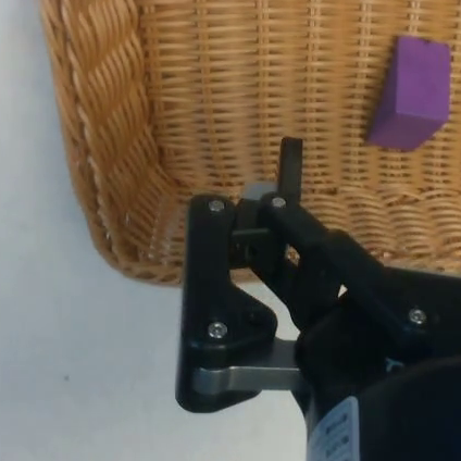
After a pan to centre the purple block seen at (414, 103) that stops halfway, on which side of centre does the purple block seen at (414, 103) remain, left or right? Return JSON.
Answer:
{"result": "right"}
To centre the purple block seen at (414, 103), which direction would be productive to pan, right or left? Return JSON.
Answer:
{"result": "right"}
